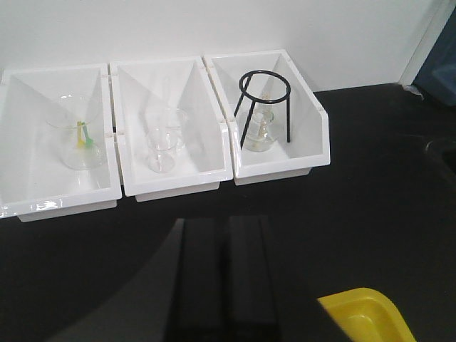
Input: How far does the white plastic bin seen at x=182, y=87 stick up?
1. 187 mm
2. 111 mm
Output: 2
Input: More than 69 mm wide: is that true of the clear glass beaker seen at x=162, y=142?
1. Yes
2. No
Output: 2
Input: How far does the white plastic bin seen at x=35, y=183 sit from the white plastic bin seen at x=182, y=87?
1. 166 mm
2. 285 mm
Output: 2
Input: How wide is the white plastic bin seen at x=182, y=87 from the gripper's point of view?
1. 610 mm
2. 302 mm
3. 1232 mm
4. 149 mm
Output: 4
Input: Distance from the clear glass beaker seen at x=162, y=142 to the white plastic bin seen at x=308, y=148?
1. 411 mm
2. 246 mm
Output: 2
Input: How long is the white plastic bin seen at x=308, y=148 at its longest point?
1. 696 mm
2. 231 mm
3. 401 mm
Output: 2
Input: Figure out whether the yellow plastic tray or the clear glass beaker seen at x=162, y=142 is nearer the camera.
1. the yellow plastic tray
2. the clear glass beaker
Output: 1
